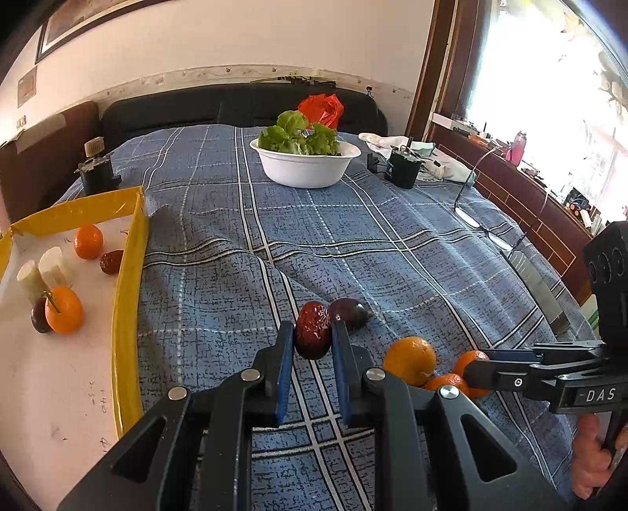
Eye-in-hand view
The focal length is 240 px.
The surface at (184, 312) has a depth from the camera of 15.5cm.
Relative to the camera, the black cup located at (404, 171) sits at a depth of 36.8cm.
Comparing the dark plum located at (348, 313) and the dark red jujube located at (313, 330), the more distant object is the dark plum.
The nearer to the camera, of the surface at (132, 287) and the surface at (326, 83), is the surface at (132, 287).
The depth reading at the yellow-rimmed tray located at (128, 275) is 13.3cm.
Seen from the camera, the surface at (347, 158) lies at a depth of 26.7cm.
